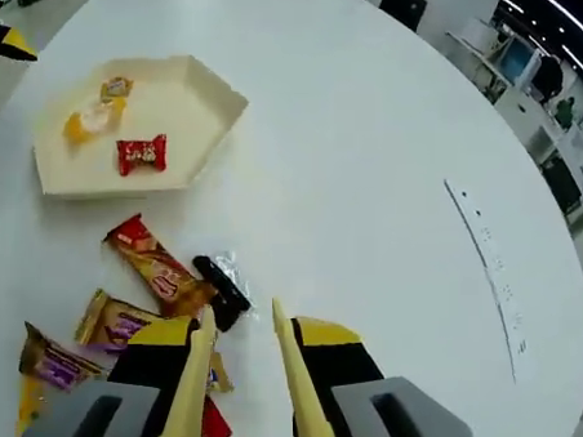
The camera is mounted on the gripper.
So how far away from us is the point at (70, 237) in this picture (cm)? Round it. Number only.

16

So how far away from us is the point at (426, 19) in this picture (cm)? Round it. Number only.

186

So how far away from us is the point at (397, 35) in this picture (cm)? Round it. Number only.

72

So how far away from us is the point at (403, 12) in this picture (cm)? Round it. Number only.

185

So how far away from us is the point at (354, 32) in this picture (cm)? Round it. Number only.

57

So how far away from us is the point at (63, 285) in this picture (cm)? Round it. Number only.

14

